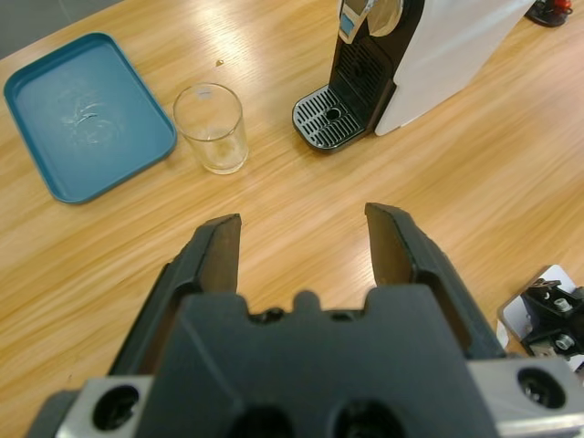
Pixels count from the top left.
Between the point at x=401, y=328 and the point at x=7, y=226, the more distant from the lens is the point at x=7, y=226.
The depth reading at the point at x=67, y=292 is 0.312 meters.
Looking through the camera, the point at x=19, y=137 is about 0.353 meters away.
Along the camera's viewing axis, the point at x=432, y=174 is 0.374 meters out.
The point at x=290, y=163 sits 0.366 meters from the camera.
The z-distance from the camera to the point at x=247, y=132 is 0.373 meters.
